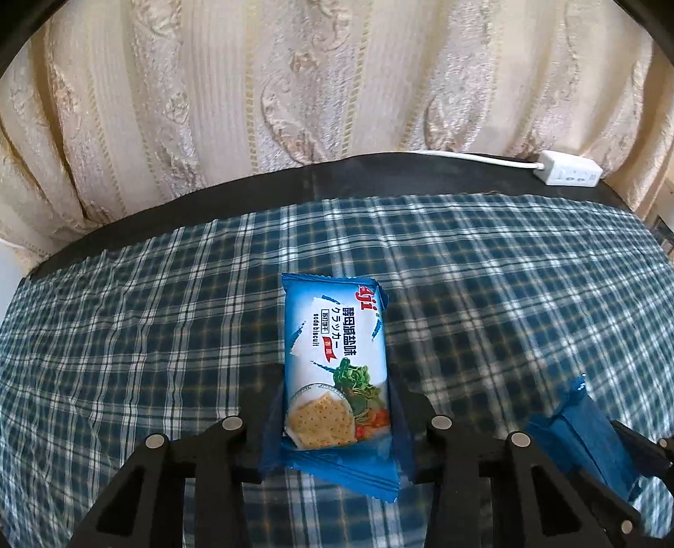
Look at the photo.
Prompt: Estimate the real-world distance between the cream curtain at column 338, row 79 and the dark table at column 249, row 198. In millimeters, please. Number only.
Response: 149

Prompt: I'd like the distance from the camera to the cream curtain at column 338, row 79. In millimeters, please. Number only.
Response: 213

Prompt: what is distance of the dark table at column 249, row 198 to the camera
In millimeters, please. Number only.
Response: 260

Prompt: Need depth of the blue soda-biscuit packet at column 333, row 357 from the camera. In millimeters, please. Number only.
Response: 109

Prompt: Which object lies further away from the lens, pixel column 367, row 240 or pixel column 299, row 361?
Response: pixel column 367, row 240

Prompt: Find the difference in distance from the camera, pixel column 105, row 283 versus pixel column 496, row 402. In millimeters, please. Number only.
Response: 82

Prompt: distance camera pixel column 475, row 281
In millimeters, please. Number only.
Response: 178

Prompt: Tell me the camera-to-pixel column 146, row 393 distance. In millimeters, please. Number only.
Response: 132

